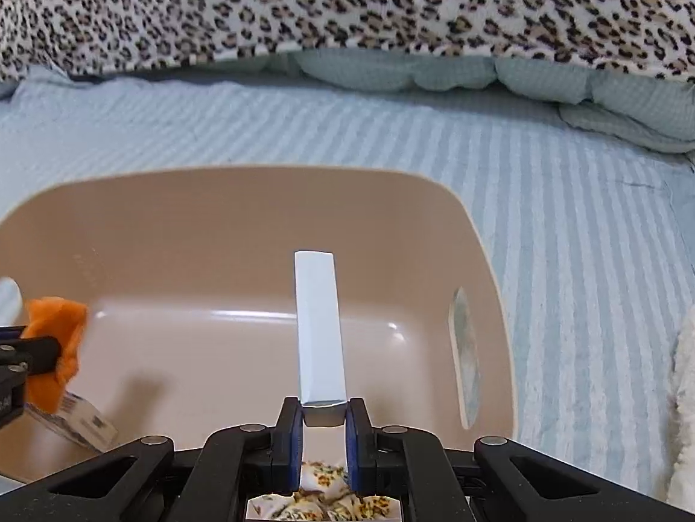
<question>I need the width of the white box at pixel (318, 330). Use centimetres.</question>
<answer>It's about 1.3 cm across.</answer>
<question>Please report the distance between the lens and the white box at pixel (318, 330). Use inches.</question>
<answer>I'd estimate 5.5 in.</answer>
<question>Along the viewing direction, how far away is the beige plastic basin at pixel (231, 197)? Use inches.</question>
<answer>It's 10.9 in away.</answer>
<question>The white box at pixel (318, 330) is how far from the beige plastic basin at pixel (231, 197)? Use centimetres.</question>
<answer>16.8 cm or so.</answer>
